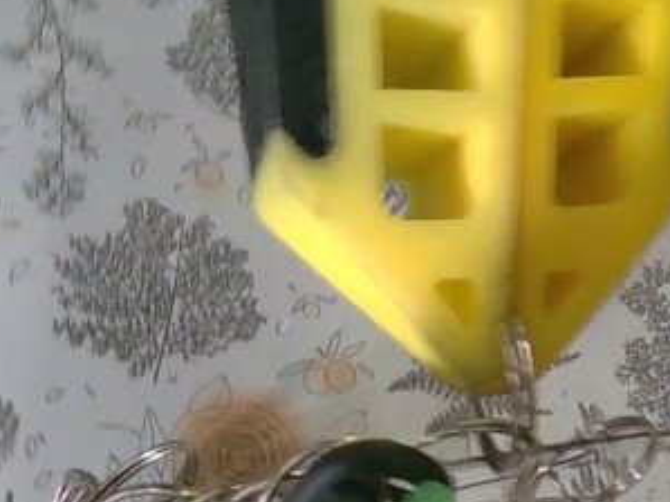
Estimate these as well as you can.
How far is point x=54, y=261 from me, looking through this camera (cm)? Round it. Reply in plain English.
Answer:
Along the camera's viewing axis, point x=54, y=261 is 28cm out.
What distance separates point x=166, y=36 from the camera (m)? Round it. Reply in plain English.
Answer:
The camera is separated from point x=166, y=36 by 0.33m.
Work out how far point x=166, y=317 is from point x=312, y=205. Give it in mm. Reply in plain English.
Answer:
The 3D distance between point x=166, y=317 and point x=312, y=205 comes to 202mm.
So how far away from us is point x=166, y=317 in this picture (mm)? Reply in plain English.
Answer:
From the lens, point x=166, y=317 is about 283mm away.
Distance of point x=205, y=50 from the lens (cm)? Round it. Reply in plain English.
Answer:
Looking through the camera, point x=205, y=50 is about 33cm away.
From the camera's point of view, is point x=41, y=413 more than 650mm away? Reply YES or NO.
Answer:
NO
